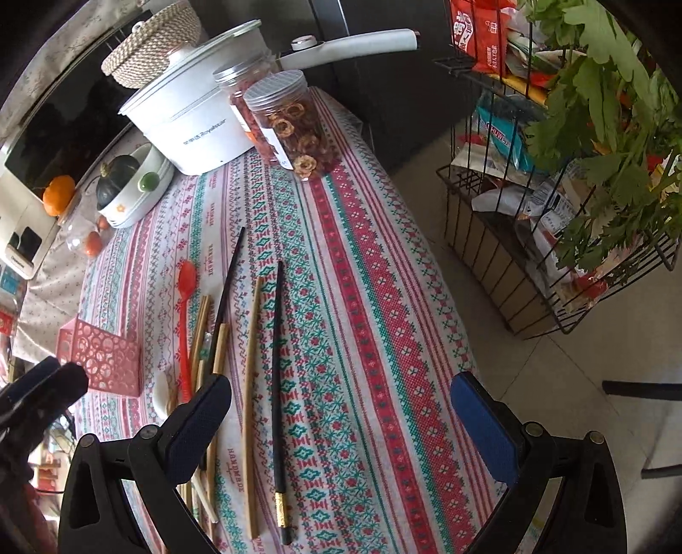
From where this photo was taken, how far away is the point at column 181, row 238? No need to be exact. 29 cm, roughly.
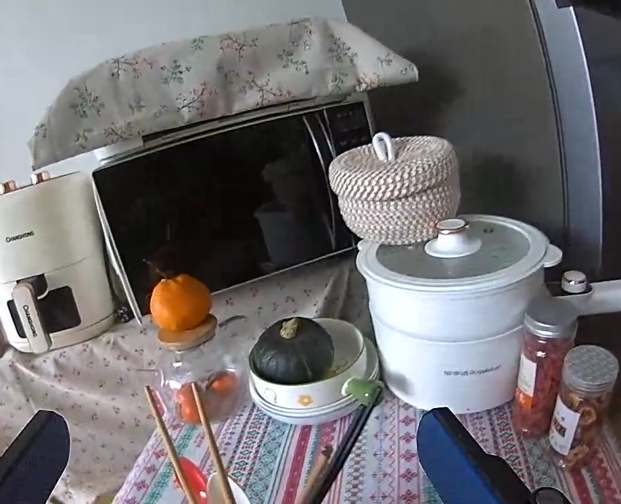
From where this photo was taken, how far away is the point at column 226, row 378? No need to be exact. 57 cm, roughly.
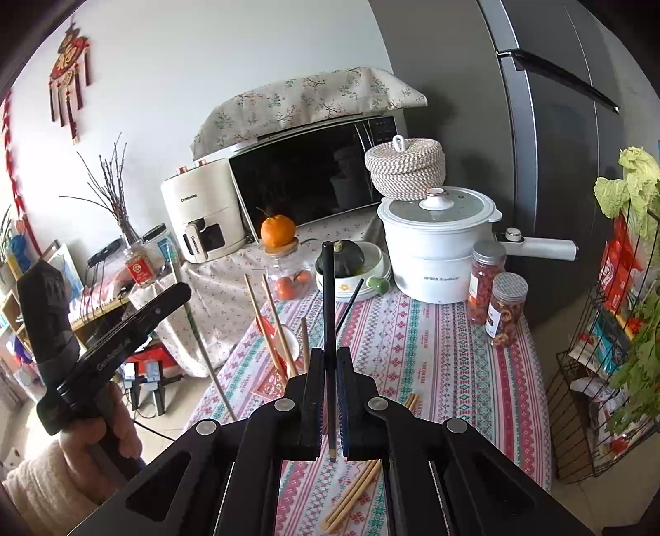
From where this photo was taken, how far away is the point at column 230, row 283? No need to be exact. 76 cm, roughly.
